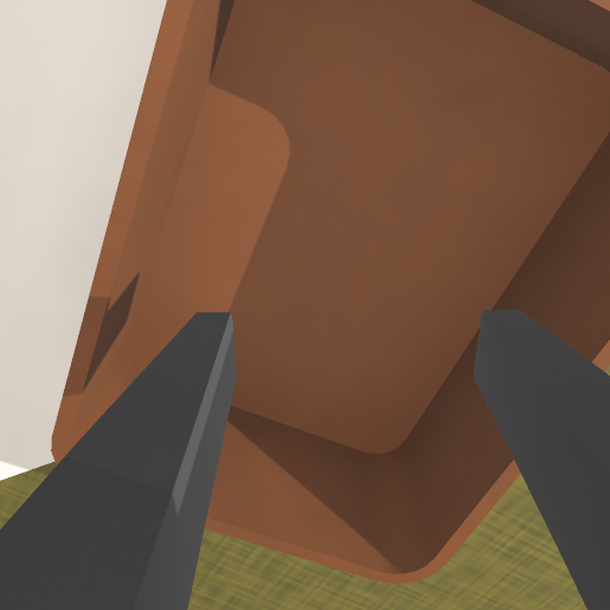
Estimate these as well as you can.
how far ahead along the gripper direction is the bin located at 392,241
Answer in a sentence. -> Ignoring sideways offset, the bin located at 392,241 is ahead of the fingertips along the tool axis by 72 mm.
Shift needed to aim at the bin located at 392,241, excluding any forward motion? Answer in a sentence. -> You point straight at the bin located at 392,241 after moving 18 mm to the right and 1 mm up.
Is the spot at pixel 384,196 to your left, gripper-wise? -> No
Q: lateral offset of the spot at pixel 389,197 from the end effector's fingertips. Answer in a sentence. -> Relative to the jaws, the side-to-side position of the spot at pixel 389,197 is 16 mm to the right.
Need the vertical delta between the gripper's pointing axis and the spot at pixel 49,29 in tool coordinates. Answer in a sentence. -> The gripper-frame vertical offset from the gripper line to the spot at pixel 49,29 comes out to 64 mm up.
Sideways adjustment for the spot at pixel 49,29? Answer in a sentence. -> The left/right displacement of the spot at pixel 49,29 relative to the tool tip is 87 mm to the left.
